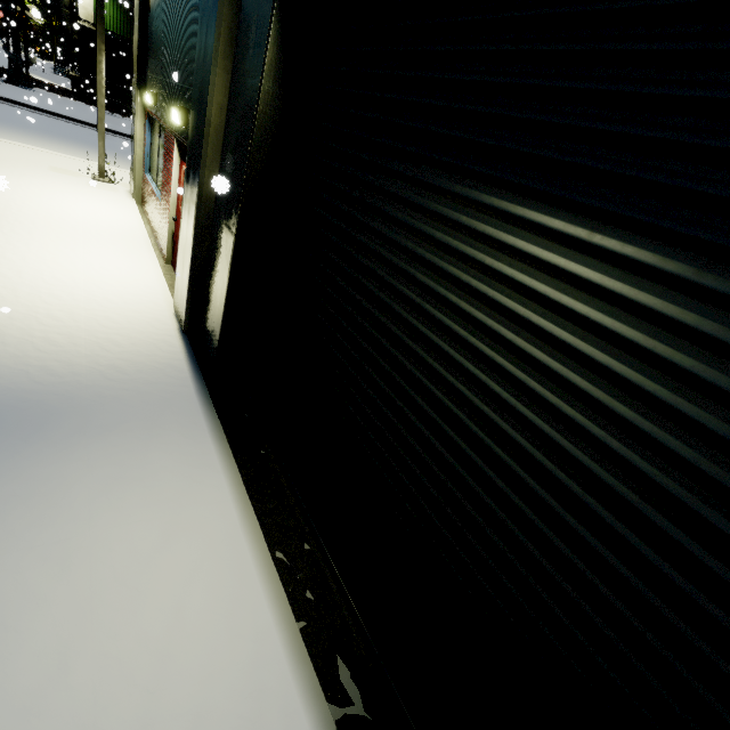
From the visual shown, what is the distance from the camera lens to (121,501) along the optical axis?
3.14m

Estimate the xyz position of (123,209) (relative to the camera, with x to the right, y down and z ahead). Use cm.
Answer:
(-645, -416, 976)

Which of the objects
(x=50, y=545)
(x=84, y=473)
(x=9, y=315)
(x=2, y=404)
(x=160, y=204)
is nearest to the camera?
(x=50, y=545)

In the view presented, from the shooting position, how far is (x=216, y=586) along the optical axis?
2.82 m

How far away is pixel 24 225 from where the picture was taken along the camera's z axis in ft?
23.0

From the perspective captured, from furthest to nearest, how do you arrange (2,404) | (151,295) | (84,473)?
1. (151,295)
2. (2,404)
3. (84,473)

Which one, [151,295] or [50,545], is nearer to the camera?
[50,545]

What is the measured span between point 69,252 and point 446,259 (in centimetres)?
754

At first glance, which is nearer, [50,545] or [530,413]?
[530,413]

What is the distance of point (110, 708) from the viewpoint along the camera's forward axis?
2107 mm

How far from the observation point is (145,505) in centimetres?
318

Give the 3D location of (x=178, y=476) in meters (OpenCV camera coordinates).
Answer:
(-1.80, 1.07, 3.52)

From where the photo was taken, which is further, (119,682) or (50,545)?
(50,545)

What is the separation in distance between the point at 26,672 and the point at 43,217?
876 cm

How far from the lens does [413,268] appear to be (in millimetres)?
2414

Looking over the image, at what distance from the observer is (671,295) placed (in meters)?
1.35

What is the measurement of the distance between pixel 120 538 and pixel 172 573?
52 centimetres

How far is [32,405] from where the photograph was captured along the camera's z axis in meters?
3.65

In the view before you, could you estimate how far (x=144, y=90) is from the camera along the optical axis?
9.67m

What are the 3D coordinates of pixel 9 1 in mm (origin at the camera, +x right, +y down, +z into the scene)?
(-21674, -22161, 22266)

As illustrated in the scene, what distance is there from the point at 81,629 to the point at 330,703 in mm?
1737

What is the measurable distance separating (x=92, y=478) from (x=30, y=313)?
10.3 ft

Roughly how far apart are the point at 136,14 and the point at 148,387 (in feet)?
35.3
